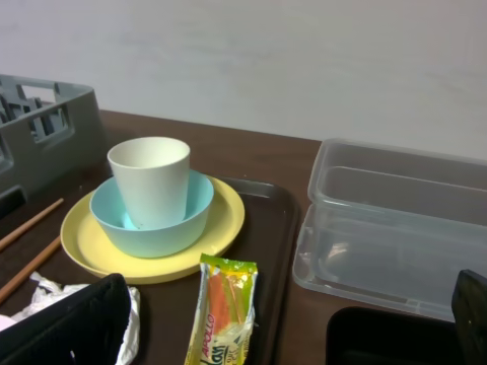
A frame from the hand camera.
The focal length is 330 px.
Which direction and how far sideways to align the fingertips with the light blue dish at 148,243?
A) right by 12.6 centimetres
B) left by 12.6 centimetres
B
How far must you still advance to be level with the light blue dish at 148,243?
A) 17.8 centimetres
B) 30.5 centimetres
A
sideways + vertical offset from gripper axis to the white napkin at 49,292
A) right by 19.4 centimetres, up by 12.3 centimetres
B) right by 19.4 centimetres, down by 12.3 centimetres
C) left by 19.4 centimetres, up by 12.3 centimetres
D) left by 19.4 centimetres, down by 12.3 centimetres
D
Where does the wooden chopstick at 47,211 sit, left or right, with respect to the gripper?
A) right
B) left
B
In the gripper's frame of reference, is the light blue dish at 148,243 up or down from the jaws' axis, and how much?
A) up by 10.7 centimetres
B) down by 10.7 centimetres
B
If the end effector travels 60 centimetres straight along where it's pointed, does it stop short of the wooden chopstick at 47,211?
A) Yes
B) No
B
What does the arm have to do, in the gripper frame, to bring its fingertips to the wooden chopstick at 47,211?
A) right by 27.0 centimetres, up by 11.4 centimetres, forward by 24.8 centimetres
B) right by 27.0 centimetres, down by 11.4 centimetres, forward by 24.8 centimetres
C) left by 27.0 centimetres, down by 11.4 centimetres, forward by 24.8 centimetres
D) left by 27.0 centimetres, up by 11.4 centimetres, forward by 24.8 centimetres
C
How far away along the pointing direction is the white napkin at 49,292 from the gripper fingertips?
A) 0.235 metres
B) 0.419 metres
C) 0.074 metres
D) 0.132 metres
D
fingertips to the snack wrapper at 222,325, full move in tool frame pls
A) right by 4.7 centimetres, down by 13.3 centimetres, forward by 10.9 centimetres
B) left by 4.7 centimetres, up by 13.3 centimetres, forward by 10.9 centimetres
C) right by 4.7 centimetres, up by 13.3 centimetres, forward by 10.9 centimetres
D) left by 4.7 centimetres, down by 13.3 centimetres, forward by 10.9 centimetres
D
